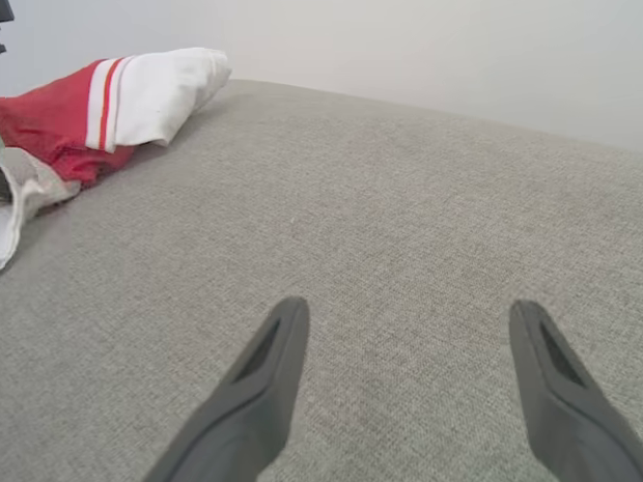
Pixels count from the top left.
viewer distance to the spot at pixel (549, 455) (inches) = 3.2
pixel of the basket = Not visible
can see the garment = Yes
